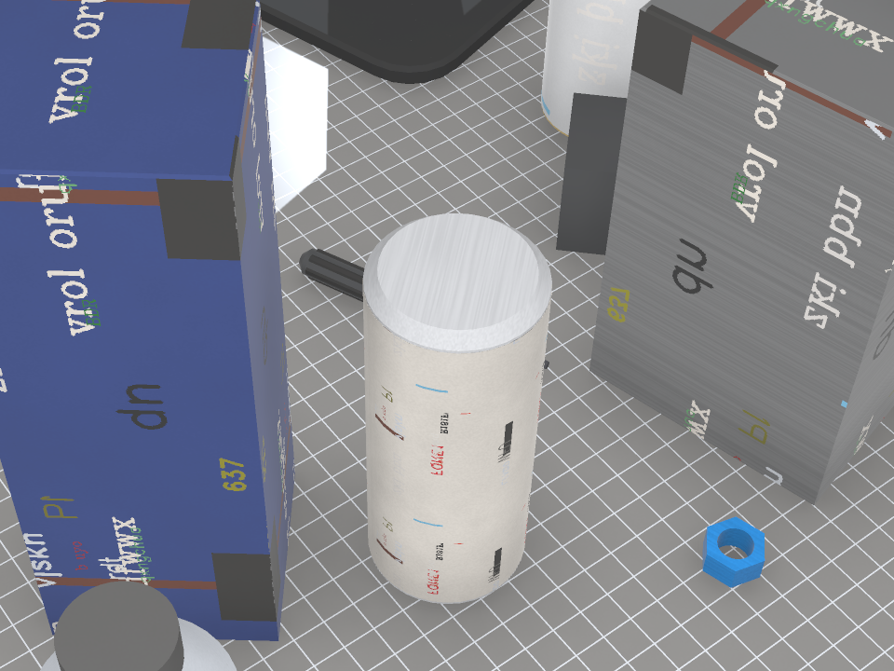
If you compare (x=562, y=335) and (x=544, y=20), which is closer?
(x=562, y=335)

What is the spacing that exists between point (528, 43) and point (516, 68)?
0.019m

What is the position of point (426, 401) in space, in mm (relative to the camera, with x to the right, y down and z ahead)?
(-6, 18, 456)

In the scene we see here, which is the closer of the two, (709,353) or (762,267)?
(762,267)

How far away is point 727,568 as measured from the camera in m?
0.538

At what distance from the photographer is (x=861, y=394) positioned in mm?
537

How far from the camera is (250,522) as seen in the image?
476 mm

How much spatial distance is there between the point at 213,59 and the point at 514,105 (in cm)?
31.7

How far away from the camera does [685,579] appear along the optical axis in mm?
546

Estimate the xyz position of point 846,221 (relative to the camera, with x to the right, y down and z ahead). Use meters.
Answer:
(0.117, -0.034, 0.478)

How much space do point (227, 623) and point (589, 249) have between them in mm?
218

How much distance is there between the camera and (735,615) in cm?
53.7

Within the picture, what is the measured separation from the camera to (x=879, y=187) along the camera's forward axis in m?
0.463

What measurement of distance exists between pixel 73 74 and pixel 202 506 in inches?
5.37

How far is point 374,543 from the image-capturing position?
1.748ft

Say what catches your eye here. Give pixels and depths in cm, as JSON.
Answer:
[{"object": "can", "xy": [452, 402], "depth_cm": 45.5}]

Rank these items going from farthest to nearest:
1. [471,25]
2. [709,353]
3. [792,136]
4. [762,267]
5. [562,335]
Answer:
[471,25]
[562,335]
[709,353]
[762,267]
[792,136]

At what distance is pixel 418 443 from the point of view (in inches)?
18.58
